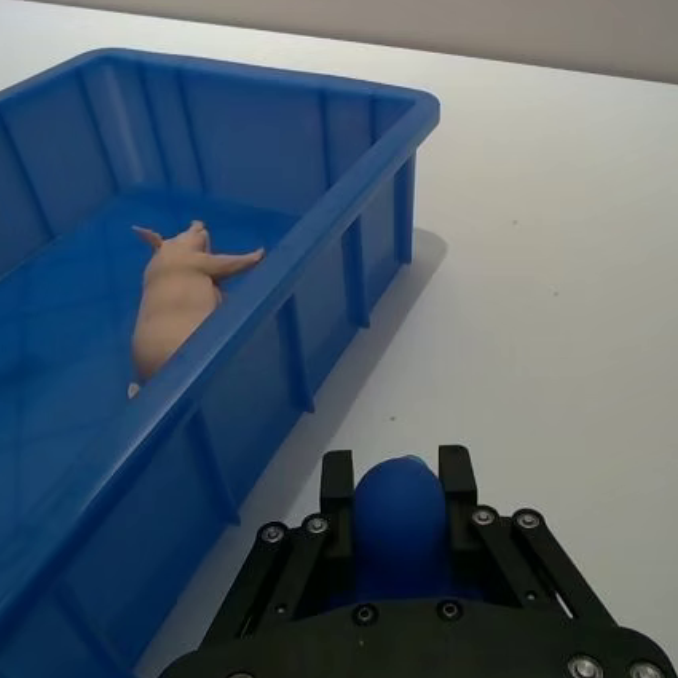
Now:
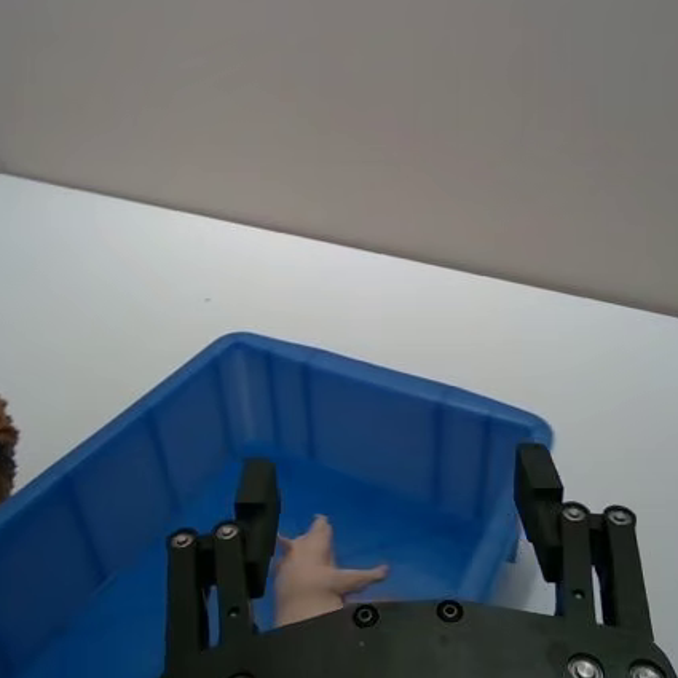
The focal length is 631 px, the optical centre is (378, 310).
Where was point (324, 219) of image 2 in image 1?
[236, 2]
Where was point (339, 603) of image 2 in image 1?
[210, 286]
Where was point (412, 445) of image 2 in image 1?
[299, 152]
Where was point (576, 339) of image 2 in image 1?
[499, 95]
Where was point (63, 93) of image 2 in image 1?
out of view
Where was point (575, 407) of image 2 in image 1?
[490, 149]
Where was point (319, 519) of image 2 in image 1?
[196, 224]
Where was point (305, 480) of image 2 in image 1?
[195, 213]
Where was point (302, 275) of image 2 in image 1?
[211, 56]
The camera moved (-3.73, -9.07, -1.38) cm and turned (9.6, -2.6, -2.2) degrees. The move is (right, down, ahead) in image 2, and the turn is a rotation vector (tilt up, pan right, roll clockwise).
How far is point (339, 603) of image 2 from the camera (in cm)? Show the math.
Match in image 1: (210, 286)
Lens distortion: small
Without the rotation = (210, 286) rotated by (-9.6, 2.6, 2.2) degrees = (238, 386)
Parallax in y = 386 - 603 = -217 px
Pixels from centre = 386 - 310 = 76 px
Depth = (focal length · move down - pixels from centre · move ahead) / parallax = (631 · (-9.07) - 76 · (-1.38)) / (-217) = (-5723.17 - (-104.88)) / (-217) = -5618.29 / (-217) = 25.9 cm
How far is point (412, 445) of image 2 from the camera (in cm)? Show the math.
Match in image 1: (299, 152)
Lens distortion: small
Without the rotation = (299, 152) rotated by (-9.6, 2.6, 2.2) degrees = (334, 259)
Parallax in y = 259 - 445 = -186 px
Pixels from centre = 259 - 310 = -51 px
Depth = (focal length · move down - pixels from centre · move ahead) / parallax = (631 · (-9.07) - (-51) · (-1.38)) / (-186) = (-5723.17 - 70.38) / (-186) = -5793.55 / (-186) = 31.1 cm
